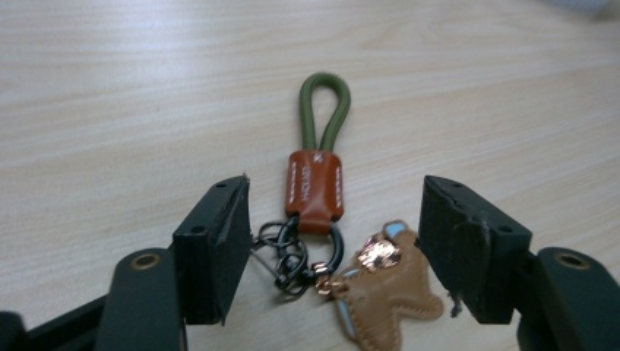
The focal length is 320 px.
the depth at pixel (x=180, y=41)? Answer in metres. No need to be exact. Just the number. 0.19
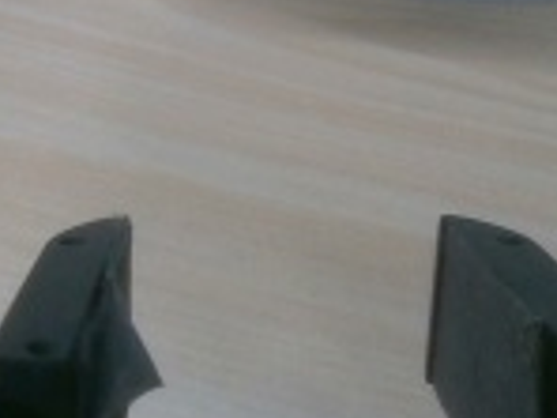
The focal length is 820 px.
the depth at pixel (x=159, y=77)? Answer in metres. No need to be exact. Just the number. 0.20
